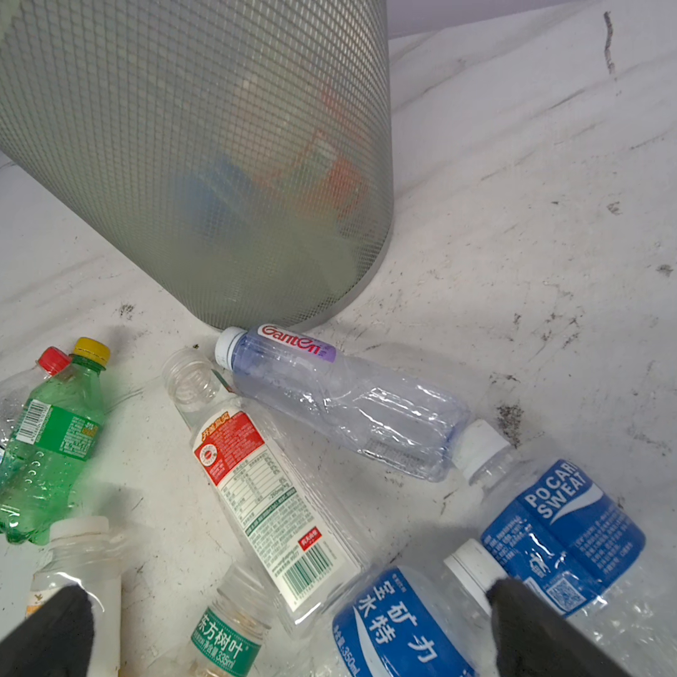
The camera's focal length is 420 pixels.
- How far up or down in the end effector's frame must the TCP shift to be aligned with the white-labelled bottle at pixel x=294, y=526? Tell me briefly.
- The gripper should go 4 in down.
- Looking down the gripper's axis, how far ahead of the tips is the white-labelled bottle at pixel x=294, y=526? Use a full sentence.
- For the fingertips to be even with the white-labelled bottle at pixel x=294, y=526, the arm must advance 4 in.
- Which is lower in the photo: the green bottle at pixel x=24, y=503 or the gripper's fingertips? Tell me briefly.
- In the photo, the gripper's fingertips appear lower than the green bottle at pixel x=24, y=503.
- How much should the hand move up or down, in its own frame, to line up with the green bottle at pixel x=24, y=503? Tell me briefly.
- Go 6 in down.
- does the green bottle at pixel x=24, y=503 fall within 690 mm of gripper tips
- yes
